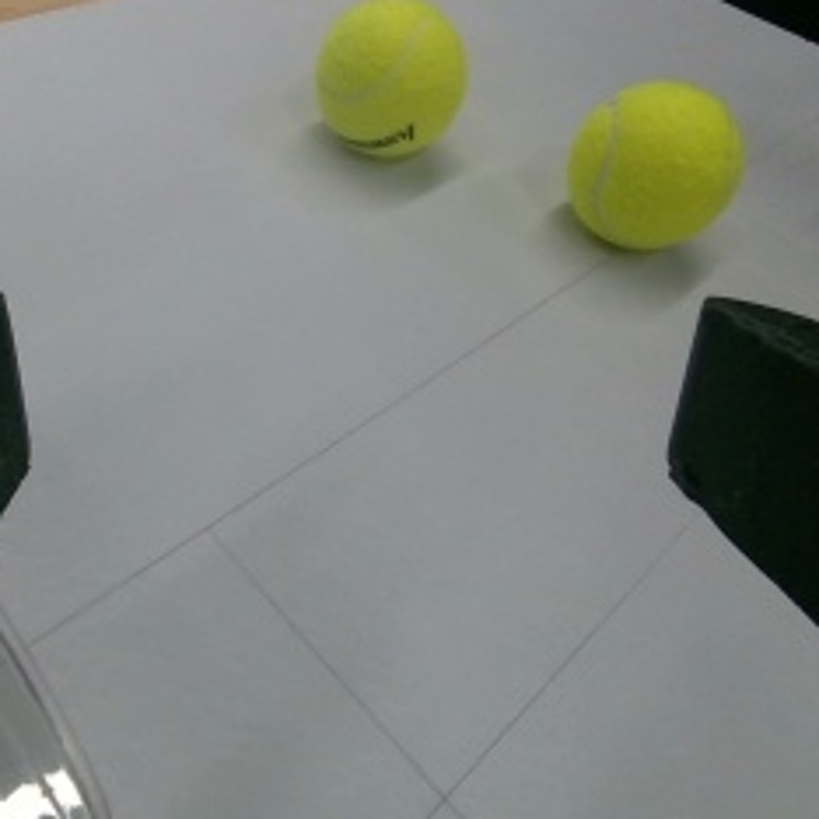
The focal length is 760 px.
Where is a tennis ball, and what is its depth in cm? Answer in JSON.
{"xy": [659, 145], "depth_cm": 28.5}
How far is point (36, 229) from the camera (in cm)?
28.9
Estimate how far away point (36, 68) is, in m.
0.366
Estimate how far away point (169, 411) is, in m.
0.241
